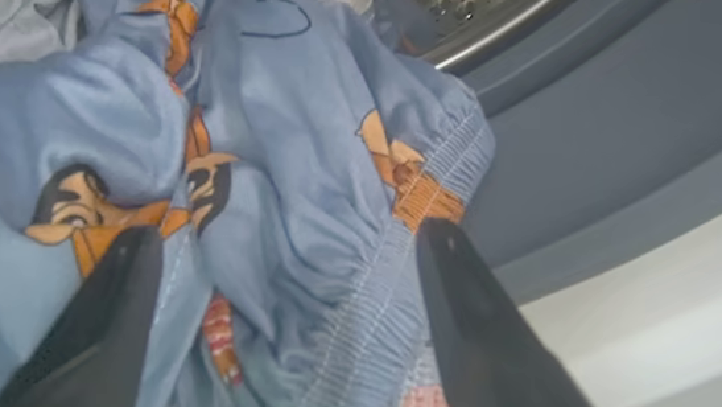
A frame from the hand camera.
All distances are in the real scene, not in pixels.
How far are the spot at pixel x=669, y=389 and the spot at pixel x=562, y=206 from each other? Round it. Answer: approximately 4 inches
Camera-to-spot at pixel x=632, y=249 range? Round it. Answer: approximately 6 inches
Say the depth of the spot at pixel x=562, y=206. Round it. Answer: approximately 7 inches
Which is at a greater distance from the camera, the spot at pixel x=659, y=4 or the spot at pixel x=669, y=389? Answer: the spot at pixel x=669, y=389
